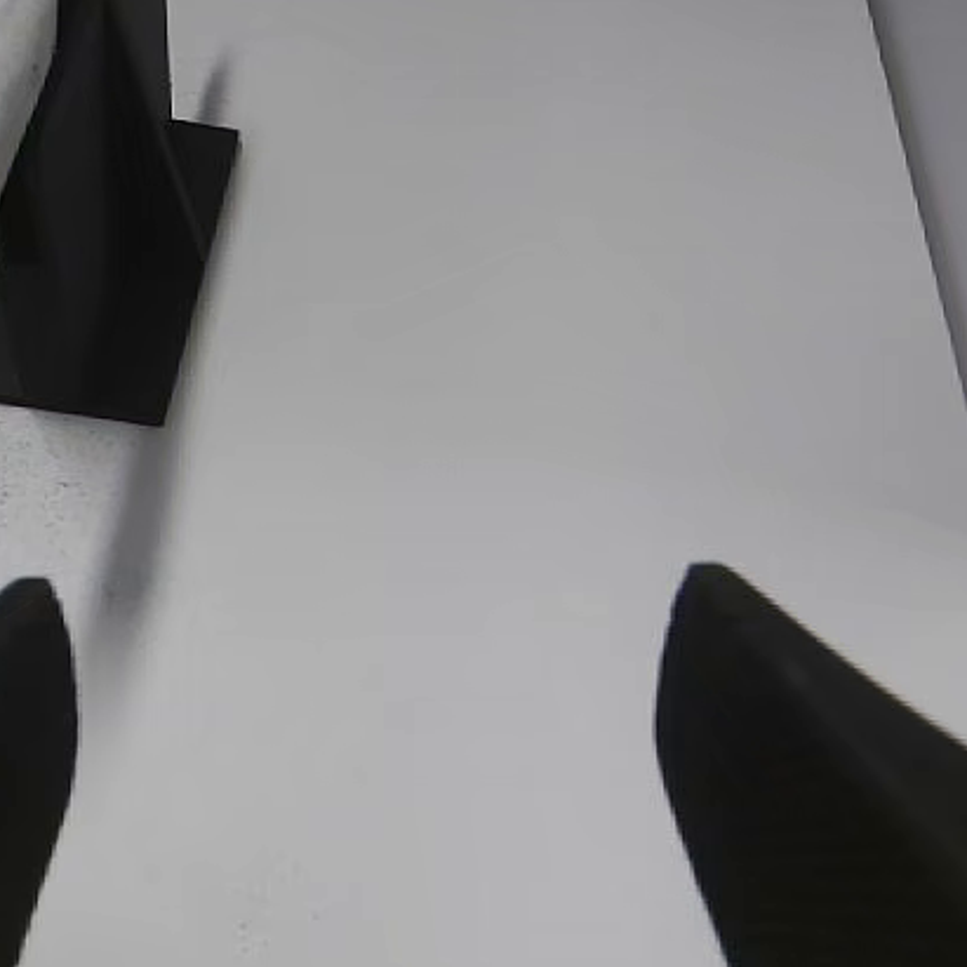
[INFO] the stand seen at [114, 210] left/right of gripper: left
